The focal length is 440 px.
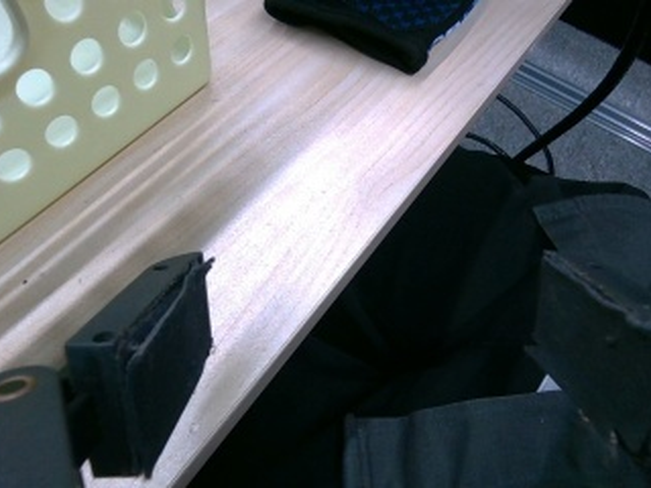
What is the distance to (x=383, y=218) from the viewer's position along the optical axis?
144mm

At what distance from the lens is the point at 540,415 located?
0.20m

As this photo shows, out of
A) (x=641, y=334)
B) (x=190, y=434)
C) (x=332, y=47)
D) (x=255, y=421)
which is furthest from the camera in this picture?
(x=255, y=421)

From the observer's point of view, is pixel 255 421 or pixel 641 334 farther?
pixel 255 421

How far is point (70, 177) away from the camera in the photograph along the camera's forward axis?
0.13 m

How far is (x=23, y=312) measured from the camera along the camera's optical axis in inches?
4.71

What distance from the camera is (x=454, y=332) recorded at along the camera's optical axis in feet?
0.83

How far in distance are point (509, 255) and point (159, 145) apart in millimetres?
204

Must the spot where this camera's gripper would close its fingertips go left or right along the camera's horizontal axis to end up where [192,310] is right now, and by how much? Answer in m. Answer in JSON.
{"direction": "left", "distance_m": 0.037}

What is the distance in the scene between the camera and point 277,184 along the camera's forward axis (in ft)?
0.48

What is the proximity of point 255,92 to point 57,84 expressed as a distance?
7.0 centimetres

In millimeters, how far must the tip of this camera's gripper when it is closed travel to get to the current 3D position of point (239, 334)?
42

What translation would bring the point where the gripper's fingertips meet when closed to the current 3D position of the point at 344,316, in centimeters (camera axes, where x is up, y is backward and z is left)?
(-3.5, -14.9, 0.1)

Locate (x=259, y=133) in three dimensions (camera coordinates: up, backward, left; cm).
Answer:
(3.9, -15.7, 2.3)

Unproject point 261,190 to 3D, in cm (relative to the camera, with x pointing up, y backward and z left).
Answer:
(1.8, -14.5, 2.1)

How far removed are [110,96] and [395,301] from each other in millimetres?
188

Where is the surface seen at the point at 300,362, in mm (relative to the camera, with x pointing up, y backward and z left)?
(-64, -236, 14)

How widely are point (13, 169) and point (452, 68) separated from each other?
160mm

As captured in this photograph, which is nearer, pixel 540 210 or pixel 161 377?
pixel 161 377

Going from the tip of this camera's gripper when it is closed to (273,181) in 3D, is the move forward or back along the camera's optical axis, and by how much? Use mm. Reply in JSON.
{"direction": "forward", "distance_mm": 34}

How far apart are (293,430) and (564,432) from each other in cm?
12.3

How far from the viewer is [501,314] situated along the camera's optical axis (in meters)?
0.25

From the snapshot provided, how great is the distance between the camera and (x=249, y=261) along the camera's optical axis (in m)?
0.13

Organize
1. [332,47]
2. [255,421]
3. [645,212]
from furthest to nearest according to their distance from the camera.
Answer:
[645,212] → [255,421] → [332,47]

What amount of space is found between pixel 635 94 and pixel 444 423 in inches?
58.26

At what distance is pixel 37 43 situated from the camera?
0.329ft
